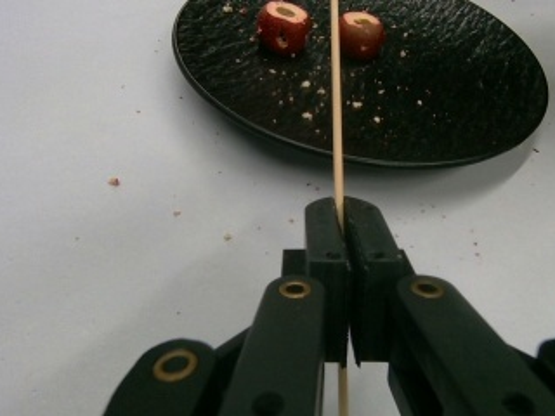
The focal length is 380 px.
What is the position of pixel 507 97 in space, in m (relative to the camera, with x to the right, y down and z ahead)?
(0.123, -0.059, 0.194)

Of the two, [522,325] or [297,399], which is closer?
[297,399]

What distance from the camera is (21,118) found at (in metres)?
0.187

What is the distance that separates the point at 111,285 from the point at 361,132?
122 millimetres

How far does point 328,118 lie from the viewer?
0.592ft

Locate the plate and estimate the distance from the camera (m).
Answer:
(453,104), 0.196 m

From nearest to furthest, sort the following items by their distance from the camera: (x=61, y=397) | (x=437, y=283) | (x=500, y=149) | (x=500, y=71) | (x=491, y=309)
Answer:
1. (x=437, y=283)
2. (x=61, y=397)
3. (x=491, y=309)
4. (x=500, y=149)
5. (x=500, y=71)

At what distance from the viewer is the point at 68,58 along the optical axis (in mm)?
220

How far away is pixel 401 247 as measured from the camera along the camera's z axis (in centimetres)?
15.2

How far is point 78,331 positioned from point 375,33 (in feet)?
0.670

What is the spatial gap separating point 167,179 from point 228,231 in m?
0.039

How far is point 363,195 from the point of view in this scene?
6.63 inches

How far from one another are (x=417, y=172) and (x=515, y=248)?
0.179 feet

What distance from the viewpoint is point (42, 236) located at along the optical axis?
5.79 inches

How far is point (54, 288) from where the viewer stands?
0.441 ft

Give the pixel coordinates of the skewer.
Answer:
[335,104]

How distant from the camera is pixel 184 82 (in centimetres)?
21.2

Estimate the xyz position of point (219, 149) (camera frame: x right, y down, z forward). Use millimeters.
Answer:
(-27, -28, 181)

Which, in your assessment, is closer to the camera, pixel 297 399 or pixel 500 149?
pixel 297 399
